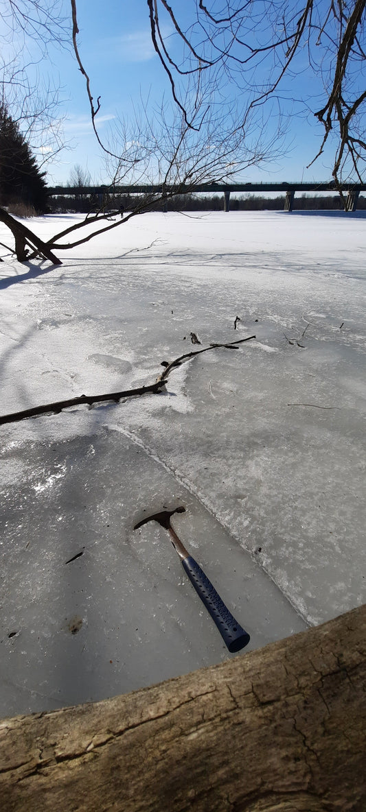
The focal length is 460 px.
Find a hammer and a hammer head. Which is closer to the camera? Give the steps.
Hammer: at (202, 586), depth ≈ 77.7 cm
Hammer head: at (161, 517), depth ≈ 92.4 cm
Depths: 77.7 < 92.4
Closer: hammer
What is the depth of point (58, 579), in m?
0.808
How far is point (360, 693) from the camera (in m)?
0.475
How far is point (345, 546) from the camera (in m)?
0.868
